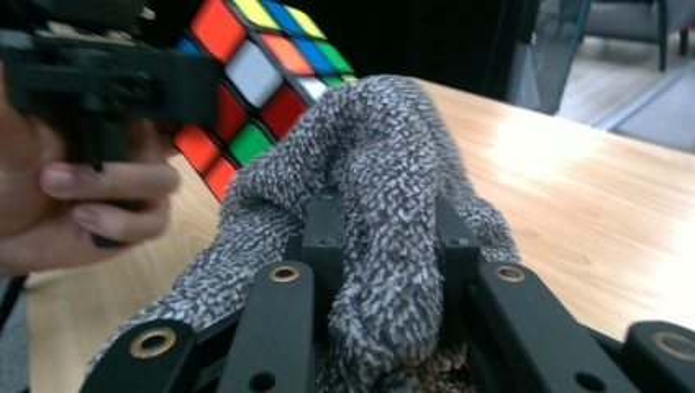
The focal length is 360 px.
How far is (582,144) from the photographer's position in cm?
42.1

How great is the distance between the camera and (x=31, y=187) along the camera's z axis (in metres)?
0.17

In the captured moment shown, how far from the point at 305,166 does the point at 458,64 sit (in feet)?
4.81

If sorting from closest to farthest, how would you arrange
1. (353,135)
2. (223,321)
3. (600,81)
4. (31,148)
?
(223,321) → (353,135) → (31,148) → (600,81)

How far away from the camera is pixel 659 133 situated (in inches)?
54.39

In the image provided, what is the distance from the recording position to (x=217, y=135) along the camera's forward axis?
12.4 centimetres

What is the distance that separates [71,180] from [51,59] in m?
0.05

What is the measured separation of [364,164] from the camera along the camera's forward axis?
0.09 meters

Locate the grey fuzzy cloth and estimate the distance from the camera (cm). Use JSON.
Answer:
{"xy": [377, 154], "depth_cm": 8.6}

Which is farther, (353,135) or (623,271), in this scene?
(623,271)

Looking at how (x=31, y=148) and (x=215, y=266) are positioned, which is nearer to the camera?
(x=215, y=266)

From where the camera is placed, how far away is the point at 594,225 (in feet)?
1.01

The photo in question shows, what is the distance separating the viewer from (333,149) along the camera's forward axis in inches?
3.61

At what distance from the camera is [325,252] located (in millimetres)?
73

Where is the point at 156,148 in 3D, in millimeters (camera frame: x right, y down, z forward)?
(-111, -28, 208)

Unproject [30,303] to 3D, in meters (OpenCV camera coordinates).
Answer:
(-0.244, 0.083, 0.273)

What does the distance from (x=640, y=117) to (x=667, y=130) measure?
13.7cm

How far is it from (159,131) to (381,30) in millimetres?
1393
